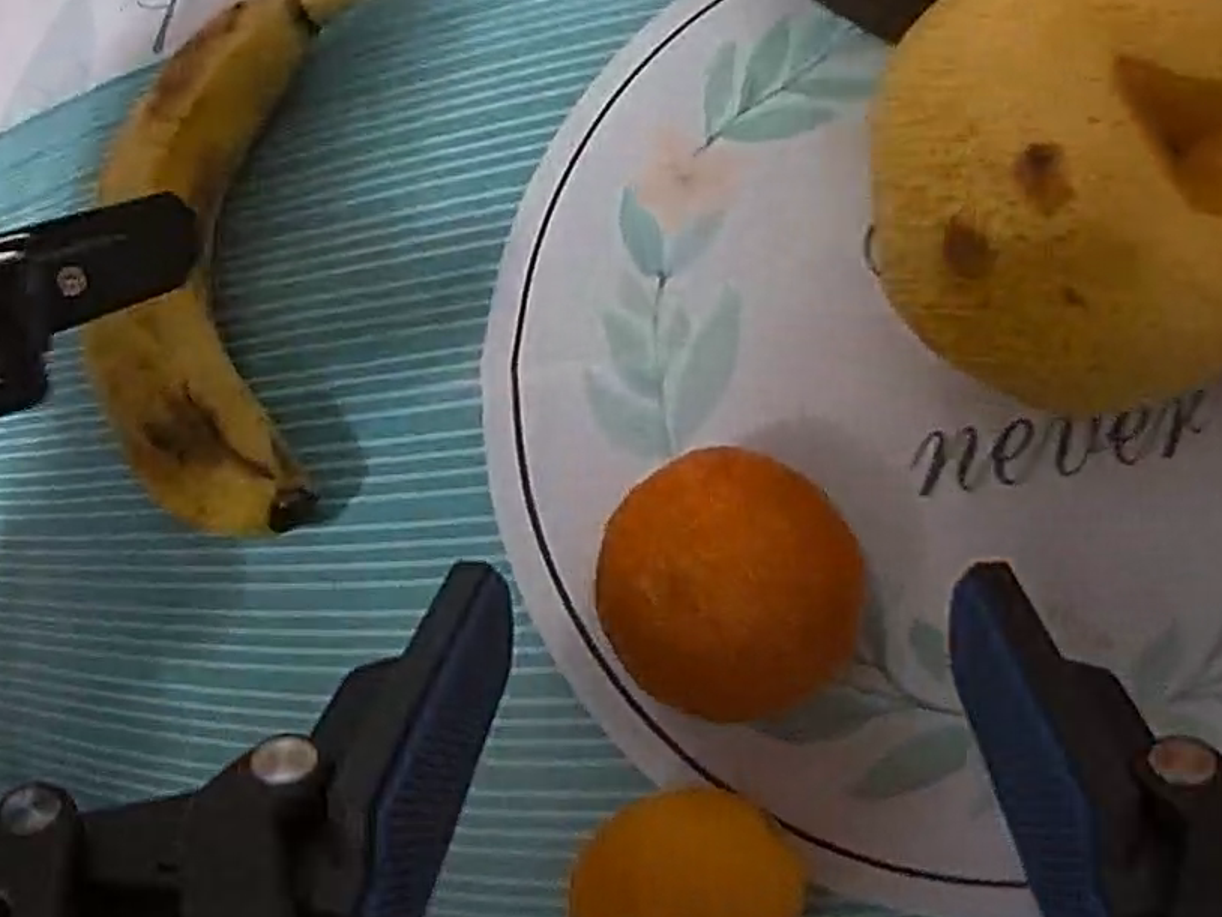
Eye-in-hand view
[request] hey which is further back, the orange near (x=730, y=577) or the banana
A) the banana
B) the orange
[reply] A
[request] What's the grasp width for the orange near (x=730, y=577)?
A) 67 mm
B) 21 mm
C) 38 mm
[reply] C
